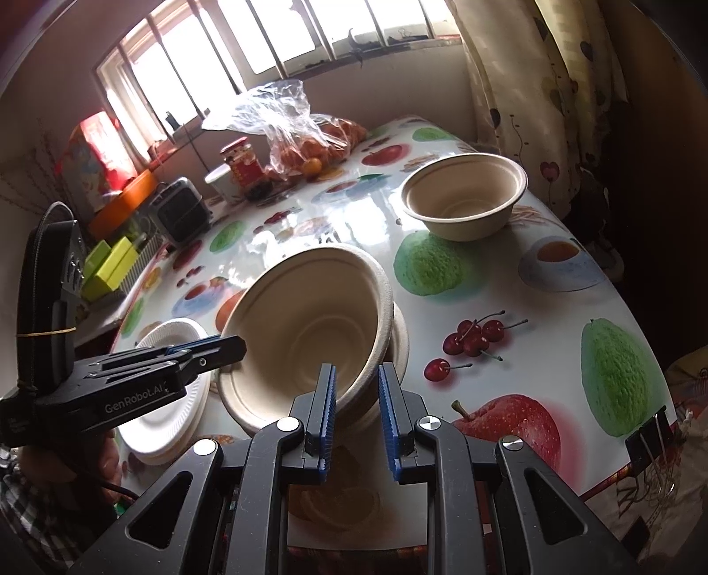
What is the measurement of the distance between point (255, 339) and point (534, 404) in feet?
0.659

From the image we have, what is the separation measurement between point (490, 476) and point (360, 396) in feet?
0.230

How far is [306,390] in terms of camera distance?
0.181 m

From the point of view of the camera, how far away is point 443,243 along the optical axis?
25.8 centimetres

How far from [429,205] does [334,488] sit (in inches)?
10.83

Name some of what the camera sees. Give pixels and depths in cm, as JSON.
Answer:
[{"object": "smaller bowl", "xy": [465, 195], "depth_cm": 27.3}]

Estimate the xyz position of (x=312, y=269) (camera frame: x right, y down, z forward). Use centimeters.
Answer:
(-3.0, -2.3, 19.7)

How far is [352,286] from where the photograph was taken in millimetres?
185

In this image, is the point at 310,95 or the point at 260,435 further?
the point at 310,95

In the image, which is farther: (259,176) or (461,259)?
(259,176)

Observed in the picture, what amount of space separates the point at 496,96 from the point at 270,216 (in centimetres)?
49.0

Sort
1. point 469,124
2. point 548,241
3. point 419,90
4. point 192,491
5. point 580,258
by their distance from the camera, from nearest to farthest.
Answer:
point 192,491 < point 580,258 < point 548,241 < point 419,90 < point 469,124

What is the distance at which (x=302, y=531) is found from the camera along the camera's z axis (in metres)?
0.134

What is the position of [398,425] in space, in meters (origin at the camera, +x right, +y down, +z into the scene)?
(0.014, 0.039, 0.079)

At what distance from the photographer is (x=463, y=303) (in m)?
0.208

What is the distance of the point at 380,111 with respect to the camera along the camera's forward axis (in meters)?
0.594

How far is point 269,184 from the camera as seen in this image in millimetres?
522

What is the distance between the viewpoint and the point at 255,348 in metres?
0.191
